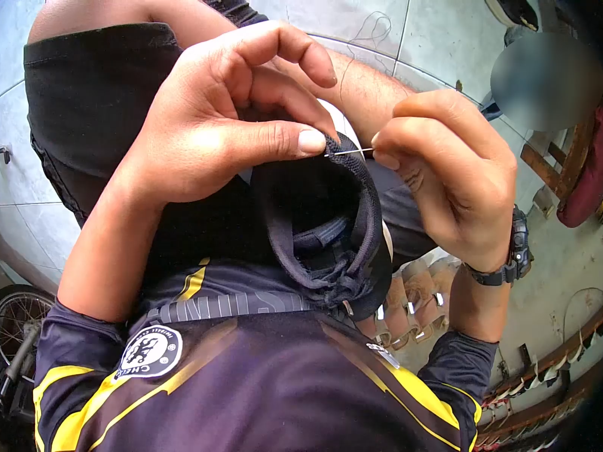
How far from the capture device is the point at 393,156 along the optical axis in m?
0.127

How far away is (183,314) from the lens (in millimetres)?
189

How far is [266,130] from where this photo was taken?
11.2 cm

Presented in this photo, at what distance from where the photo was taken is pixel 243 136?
0.104 meters

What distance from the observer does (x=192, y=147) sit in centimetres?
9.4

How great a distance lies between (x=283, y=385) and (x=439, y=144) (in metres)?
0.164

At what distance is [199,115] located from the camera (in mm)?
93

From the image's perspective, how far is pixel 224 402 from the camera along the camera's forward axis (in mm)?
107

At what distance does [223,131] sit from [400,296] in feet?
2.291

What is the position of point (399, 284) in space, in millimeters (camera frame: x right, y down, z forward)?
(314, 183, 676)

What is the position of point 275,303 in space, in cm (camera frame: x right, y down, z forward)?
(-2.5, 7.6, 21.8)

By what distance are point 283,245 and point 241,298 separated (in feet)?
0.240

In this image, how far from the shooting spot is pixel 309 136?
4.92 inches

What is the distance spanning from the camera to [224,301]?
202 millimetres

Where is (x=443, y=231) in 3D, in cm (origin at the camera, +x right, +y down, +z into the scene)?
(8.9, 0.4, 12.6)
